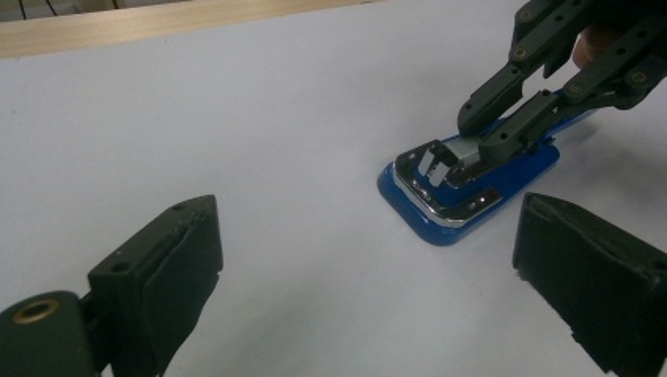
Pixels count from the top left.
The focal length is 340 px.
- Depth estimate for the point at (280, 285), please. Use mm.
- roughly 156 millimeters
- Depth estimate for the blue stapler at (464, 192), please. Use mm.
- roughly 186 millimeters
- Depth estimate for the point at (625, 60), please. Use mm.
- roughly 149 millimeters
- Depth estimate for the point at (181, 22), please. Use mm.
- roughly 331 millimeters
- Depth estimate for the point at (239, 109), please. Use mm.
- roughly 230 millimeters
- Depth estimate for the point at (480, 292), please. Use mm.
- roughly 169 millimeters
